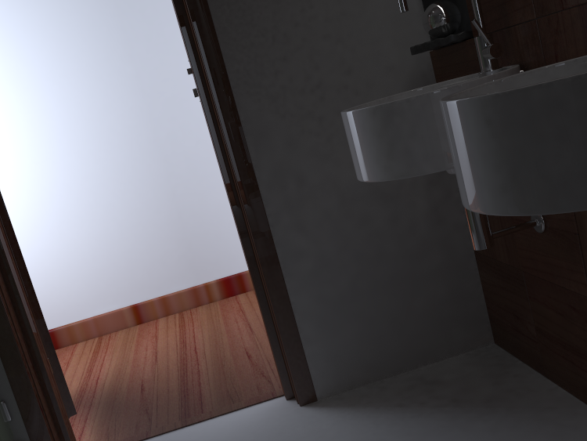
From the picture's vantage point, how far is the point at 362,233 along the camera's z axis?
214cm

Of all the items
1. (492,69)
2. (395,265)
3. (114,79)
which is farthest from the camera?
(114,79)

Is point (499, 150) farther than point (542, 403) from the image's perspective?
No

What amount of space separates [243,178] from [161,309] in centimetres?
178

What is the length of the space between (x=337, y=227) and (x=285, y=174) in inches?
9.1

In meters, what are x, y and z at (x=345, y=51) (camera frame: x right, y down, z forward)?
(0.15, -0.50, 2.06)

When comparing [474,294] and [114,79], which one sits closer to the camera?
[474,294]

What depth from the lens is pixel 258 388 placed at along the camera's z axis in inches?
94.1

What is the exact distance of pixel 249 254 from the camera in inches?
85.4

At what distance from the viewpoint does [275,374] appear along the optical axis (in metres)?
2.48

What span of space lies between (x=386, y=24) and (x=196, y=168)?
68.5 inches

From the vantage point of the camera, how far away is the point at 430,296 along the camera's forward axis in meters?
2.21

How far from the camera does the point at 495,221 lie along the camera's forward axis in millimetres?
1991

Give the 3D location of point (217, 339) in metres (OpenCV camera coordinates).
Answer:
(-0.34, 0.52, 3.05)

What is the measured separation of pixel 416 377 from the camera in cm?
217

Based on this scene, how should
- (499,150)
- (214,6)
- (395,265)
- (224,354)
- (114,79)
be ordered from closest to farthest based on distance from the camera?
1. (499,150)
2. (214,6)
3. (395,265)
4. (224,354)
5. (114,79)

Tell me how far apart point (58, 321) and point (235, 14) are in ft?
7.24

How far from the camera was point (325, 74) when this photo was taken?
81.1 inches

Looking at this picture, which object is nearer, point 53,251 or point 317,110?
point 317,110

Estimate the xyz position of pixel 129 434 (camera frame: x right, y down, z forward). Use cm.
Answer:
(-55, 71, 230)

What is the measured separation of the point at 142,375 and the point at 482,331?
139 centimetres

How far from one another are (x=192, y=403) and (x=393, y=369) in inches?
28.5

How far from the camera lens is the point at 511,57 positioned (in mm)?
1640
